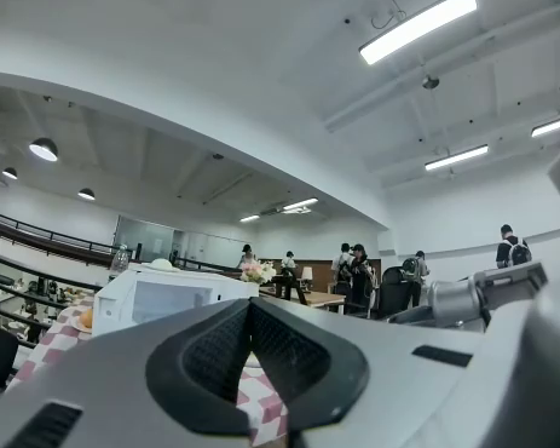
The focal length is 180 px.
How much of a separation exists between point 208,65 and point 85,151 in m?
4.489

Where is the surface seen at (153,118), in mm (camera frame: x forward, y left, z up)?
(1138, 1043, 888)

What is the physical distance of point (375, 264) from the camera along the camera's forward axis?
4.523m

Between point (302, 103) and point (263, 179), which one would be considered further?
point (263, 179)

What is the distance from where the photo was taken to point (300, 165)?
2281 mm

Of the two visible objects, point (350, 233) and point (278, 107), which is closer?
point (278, 107)

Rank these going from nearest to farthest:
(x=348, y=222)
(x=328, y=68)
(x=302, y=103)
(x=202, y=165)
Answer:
(x=328, y=68), (x=302, y=103), (x=202, y=165), (x=348, y=222)

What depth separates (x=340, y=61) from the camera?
189.3cm

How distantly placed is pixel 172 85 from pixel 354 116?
258.8cm

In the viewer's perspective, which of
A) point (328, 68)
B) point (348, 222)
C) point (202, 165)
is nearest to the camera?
point (328, 68)

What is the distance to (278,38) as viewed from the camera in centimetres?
163.1

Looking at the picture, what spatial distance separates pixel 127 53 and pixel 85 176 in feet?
15.428

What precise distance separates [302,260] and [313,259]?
12.82 inches

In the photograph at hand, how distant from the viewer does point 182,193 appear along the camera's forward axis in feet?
16.631

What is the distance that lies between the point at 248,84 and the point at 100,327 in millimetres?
2569

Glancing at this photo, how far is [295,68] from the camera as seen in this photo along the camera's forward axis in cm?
204.8

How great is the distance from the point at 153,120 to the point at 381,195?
15.381 ft

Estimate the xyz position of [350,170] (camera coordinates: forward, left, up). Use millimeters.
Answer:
(3266, -1318, 965)

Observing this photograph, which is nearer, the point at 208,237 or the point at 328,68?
the point at 328,68

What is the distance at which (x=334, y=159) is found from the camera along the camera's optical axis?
2918 millimetres

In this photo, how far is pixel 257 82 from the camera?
1.982 m

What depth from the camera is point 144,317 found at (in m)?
0.507

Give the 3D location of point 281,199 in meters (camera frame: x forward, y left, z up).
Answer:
(5.575, -0.048, 0.754)
